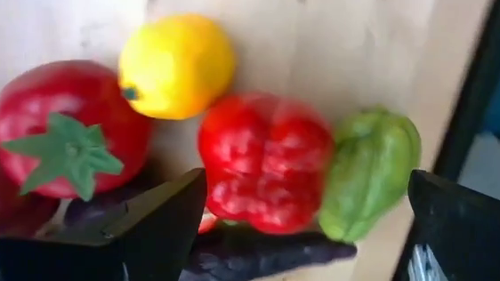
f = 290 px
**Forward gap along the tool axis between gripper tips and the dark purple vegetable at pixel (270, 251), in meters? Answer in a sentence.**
The fingertips would come level with the dark purple vegetable at pixel (270, 251) after a forward move of 0.072 meters.

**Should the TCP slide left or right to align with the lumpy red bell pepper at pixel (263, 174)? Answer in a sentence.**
Compared with the jaws, the lumpy red bell pepper at pixel (263, 174) is off to the left.

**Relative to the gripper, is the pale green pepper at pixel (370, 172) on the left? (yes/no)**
no

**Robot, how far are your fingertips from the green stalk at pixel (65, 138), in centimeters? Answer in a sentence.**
The distance from the fingertips to the green stalk at pixel (65, 138) is 10.7 centimeters.

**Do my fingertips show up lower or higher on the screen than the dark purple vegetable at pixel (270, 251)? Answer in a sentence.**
In the 2D image, the fingertips appear higher than the dark purple vegetable at pixel (270, 251).

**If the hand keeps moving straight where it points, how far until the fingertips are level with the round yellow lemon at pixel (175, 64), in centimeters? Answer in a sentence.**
To be level with the round yellow lemon at pixel (175, 64), the gripper must still advance 4.4 centimeters.

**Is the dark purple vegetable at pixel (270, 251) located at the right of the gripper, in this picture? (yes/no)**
no

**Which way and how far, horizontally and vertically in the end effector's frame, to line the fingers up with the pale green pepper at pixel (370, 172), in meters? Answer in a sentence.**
In the tool frame, pointing the fingers straight at the pale green pepper at pixel (370, 172) calls for a shift of 0.054 meters right and 0.035 meters down.

